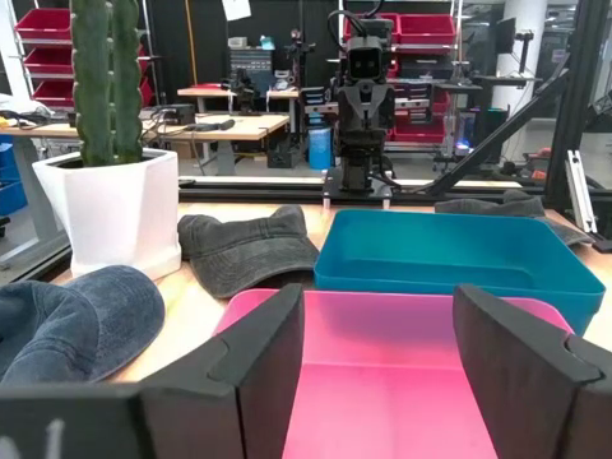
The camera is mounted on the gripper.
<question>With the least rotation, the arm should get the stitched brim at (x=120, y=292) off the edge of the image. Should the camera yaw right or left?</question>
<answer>right</answer>
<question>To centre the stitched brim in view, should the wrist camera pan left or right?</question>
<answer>left</answer>
